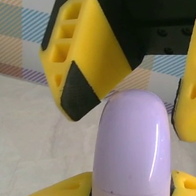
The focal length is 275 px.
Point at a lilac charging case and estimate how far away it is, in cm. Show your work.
Location: (130, 169)
Edge pixels: (93, 171), (171, 171)
Span in the image = 171 - 93 = 78 px
Real span ≈ 1.9 cm
Depth = focal length · real span / span in the image = 275 · 1.9 / 78 = 6.7 cm
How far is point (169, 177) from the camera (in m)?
0.07
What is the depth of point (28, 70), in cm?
77.2
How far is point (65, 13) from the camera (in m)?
0.14
